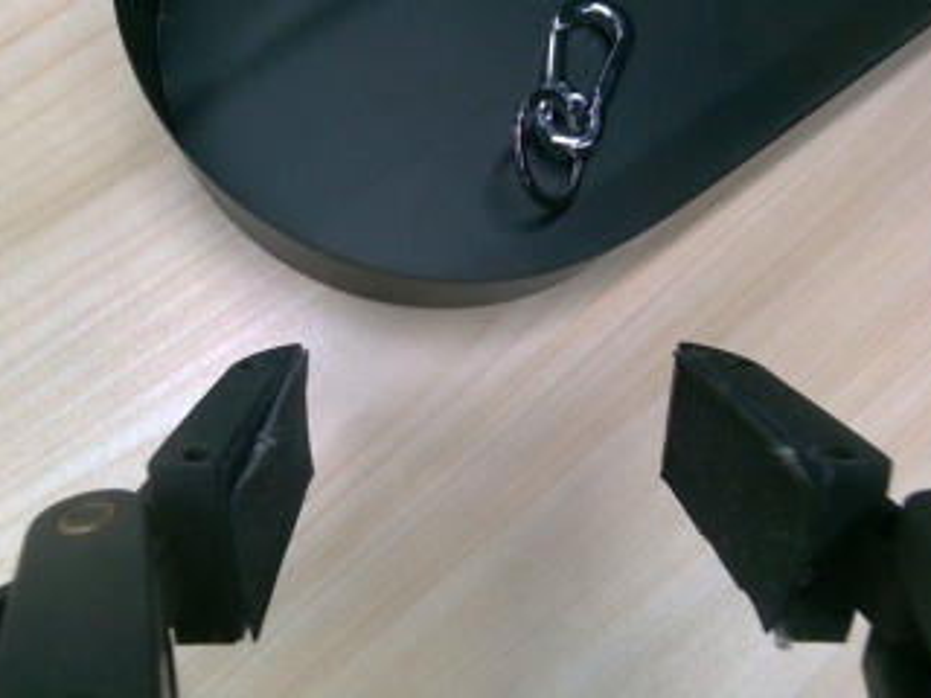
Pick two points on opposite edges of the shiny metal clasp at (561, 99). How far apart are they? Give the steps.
Physical size ≈ 2.0 cm
Endpoints: (536, 90), (604, 116)
Apparent size = sqrt((604 - 536)^2 + (116 - 90)^2) = 73 px
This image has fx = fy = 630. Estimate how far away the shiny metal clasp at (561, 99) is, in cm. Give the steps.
Depth = focal length * physical size / apparent size = 630 * 2.0 / 73 = 17.3 cm
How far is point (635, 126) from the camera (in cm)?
18.0
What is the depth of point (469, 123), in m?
0.174
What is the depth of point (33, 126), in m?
0.160
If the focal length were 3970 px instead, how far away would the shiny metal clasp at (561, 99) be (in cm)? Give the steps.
Depth = focal length * physical size / apparent size = 3970 * 2.0 / 73 = 108.8 cm
